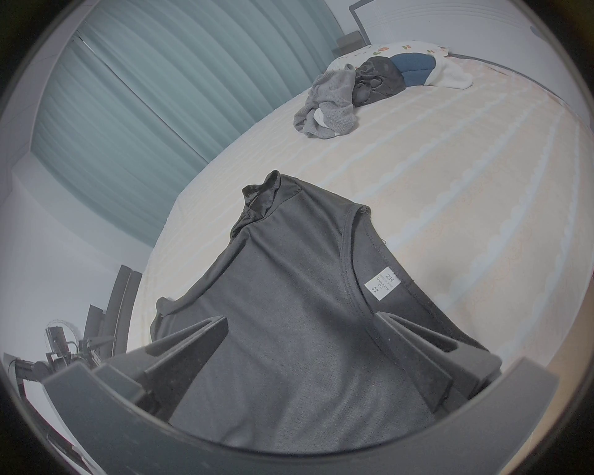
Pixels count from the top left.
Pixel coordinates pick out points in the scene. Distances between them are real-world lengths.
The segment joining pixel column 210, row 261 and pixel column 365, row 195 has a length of 33.0 centimeters.
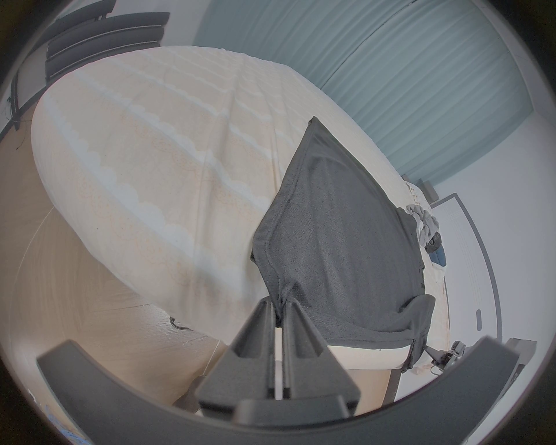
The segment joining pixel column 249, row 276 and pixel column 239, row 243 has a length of 2.8 centimeters.
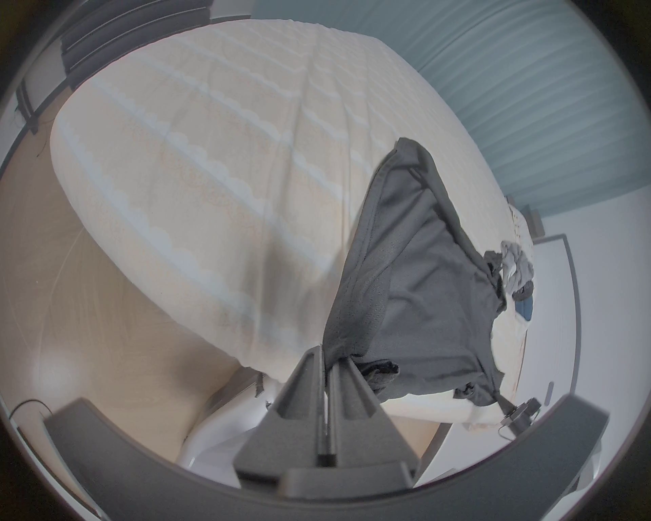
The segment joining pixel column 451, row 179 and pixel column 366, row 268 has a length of 39.1 centimeters.
